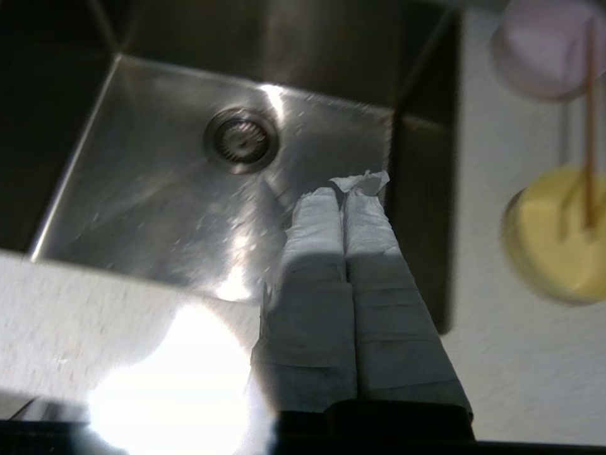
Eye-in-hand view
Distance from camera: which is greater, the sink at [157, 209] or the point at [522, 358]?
The sink at [157, 209].
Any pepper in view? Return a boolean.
False
